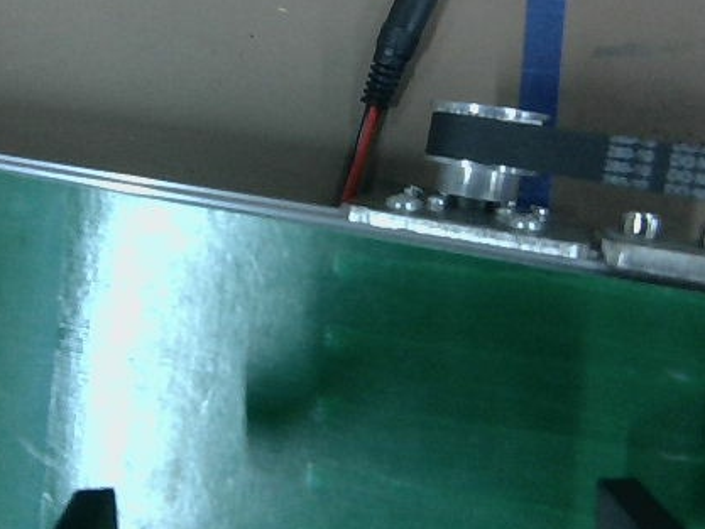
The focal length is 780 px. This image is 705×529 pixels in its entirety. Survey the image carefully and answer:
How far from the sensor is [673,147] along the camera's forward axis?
161 mm

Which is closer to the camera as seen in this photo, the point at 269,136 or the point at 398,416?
the point at 398,416

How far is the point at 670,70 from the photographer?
0.684ft

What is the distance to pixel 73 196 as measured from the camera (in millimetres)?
172

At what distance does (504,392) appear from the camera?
16.1cm

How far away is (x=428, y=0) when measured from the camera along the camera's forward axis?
0.686 feet

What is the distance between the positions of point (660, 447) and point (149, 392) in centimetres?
10.7

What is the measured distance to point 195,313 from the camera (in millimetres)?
172

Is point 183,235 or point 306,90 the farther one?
point 306,90

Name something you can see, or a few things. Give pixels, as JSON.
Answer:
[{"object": "red-and-black cable", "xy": [411, 27]}]

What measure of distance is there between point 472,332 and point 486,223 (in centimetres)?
2.3

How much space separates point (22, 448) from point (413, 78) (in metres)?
0.14

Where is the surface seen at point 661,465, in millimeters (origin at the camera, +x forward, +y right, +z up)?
(158, 59, -39)

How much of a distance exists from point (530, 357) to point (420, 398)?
0.02 metres

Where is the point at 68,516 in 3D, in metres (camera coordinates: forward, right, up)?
(0.133, -0.048, -0.043)

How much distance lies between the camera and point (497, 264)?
0.16 metres

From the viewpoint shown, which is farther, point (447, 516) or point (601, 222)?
point (601, 222)

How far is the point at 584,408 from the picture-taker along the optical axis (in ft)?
0.52
